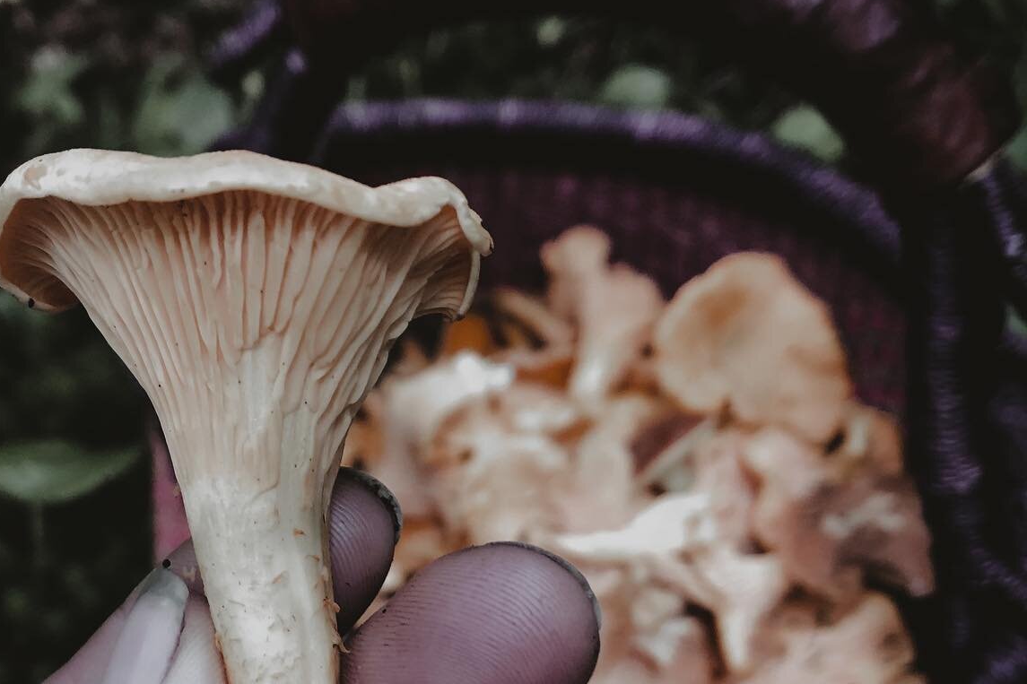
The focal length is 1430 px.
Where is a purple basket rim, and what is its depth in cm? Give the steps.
Pixel: (627, 130)
Endpoints: (346, 101), (879, 198)
Apparent span = sqrt((879 - 346)**2 + (198 - 101)**2) = 542 px
Physical span ~ 15.3 cm
Depth = focal length * physical span / apparent span = 1430 * 15.3 / 542 = 40.4 cm
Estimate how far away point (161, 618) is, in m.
0.258
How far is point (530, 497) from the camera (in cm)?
38.4
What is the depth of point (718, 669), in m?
0.378
